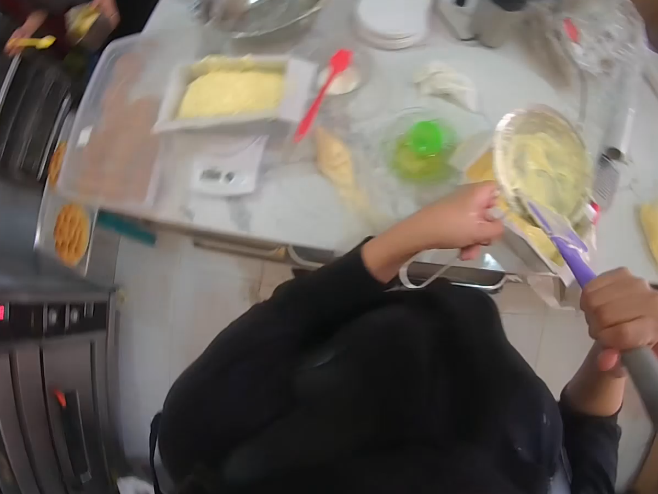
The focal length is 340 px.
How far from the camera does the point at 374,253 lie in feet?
1.059

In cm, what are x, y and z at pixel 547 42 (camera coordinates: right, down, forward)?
(41.0, -37.8, 44.8)

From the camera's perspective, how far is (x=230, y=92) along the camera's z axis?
459 mm

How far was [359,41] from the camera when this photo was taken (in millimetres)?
529

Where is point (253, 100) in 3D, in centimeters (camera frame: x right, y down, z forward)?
(-11.3, -20.9, 44.9)

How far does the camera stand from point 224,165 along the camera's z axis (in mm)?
514

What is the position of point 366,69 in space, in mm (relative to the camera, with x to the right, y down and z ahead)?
(59, -298, 510)

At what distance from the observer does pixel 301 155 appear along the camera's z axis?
516mm

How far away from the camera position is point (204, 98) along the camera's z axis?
456 millimetres

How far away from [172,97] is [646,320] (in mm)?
632

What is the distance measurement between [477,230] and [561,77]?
48.3 cm

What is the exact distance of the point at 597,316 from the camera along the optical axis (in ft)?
0.588

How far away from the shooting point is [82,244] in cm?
90.4

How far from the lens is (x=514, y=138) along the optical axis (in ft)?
1.207
